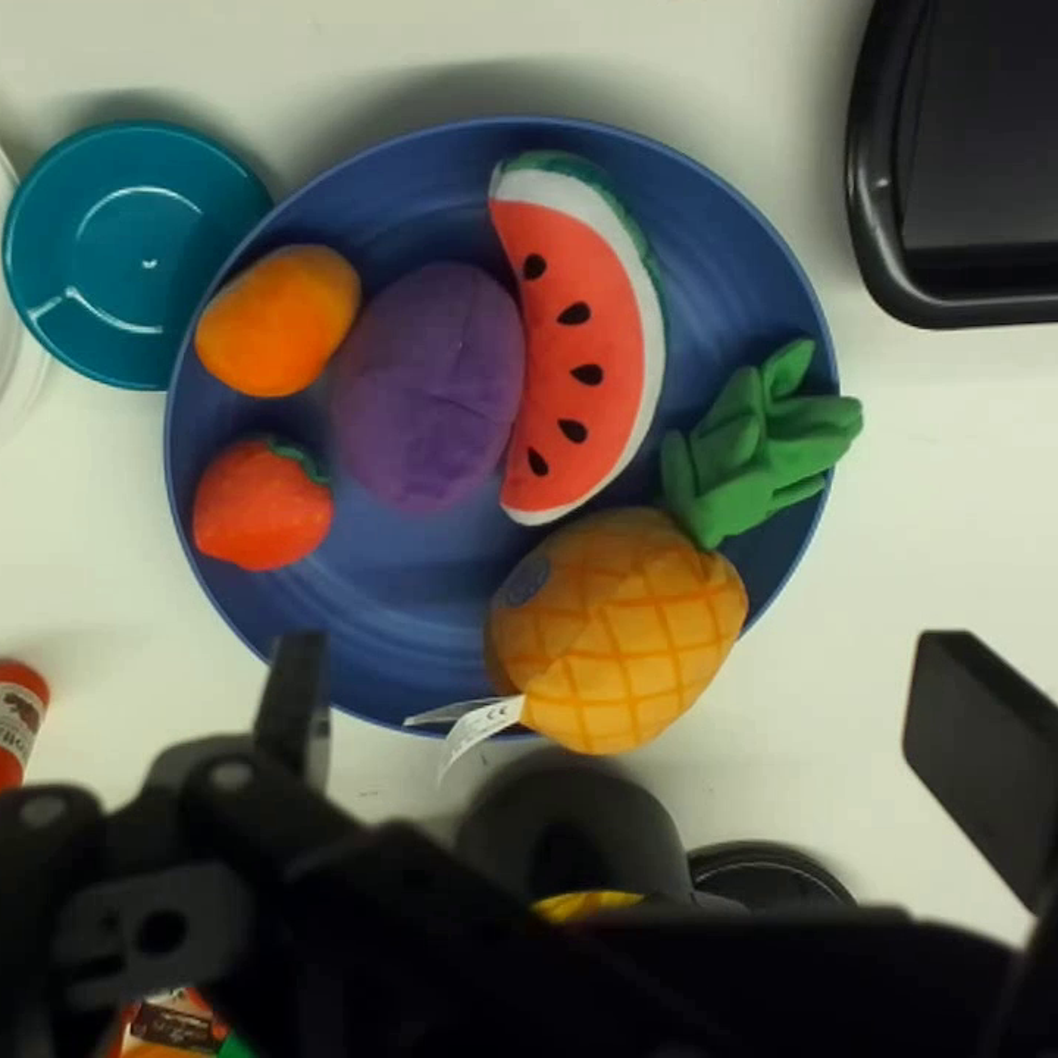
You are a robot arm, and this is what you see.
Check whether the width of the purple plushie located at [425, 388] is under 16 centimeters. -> Yes
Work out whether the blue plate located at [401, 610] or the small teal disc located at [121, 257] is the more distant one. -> The blue plate
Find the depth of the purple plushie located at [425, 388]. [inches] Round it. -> 14 inches
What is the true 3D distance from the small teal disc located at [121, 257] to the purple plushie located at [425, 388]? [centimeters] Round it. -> 13 centimeters
